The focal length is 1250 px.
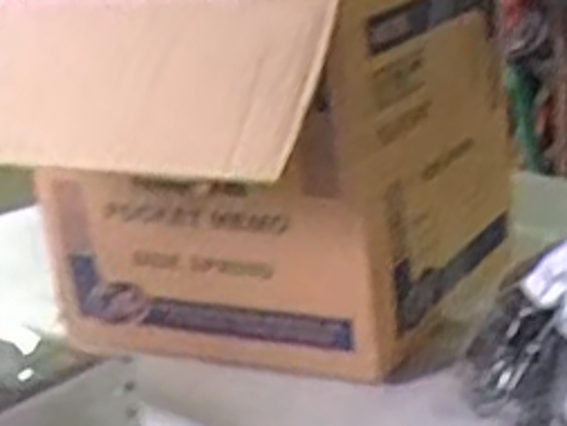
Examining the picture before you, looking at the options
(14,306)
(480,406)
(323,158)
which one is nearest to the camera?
(480,406)

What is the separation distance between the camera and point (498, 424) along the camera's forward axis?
784 mm

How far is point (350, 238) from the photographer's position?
0.88 m

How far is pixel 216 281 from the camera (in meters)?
0.95

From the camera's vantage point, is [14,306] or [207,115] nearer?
[207,115]

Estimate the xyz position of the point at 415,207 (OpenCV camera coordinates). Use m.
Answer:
(0.098, -0.004, 0.918)

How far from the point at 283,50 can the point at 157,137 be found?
10.2 cm

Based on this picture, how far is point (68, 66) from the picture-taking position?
89.0cm

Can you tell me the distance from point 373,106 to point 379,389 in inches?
7.85

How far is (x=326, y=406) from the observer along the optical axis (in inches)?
34.63

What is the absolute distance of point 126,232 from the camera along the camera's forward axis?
0.97m

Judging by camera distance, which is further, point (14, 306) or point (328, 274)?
point (14, 306)

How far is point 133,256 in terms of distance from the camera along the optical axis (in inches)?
38.46

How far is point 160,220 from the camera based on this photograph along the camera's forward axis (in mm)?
957

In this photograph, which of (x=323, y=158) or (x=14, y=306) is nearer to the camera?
(x=323, y=158)

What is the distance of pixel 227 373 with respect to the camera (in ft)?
3.08

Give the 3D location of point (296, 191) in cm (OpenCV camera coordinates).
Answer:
(1.0, -1.5, 88.1)

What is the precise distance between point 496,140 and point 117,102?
346 millimetres

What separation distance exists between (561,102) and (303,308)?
1862 millimetres

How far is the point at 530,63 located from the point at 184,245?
1911 mm

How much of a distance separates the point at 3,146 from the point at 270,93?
19.3 centimetres

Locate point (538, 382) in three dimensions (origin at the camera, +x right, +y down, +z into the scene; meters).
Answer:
(0.158, 0.105, 0.761)

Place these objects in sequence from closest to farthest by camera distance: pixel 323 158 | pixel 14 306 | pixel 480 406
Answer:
pixel 480 406, pixel 323 158, pixel 14 306
